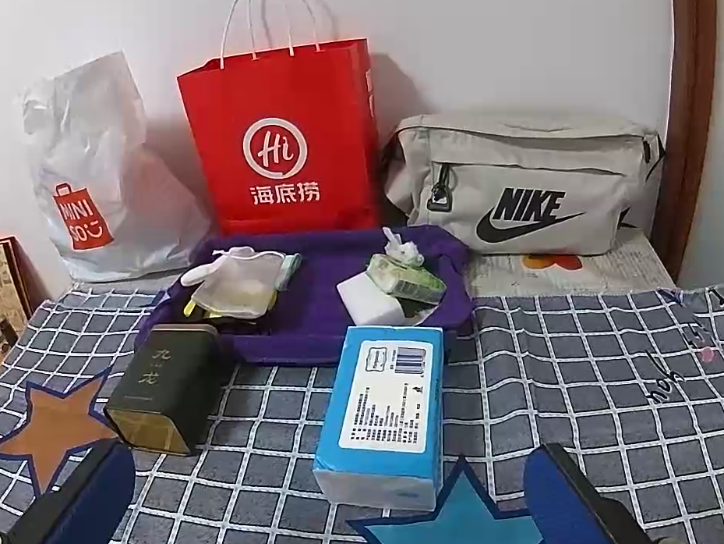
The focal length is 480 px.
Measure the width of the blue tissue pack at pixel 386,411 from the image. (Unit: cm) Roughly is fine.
9 cm
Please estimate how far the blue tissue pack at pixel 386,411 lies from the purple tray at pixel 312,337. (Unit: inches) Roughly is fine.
5 in
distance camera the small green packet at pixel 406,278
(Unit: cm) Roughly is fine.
49 cm
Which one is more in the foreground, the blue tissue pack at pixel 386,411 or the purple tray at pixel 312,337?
The blue tissue pack
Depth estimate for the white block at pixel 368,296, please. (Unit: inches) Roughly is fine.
20 in
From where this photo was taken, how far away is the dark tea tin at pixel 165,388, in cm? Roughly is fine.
41 cm
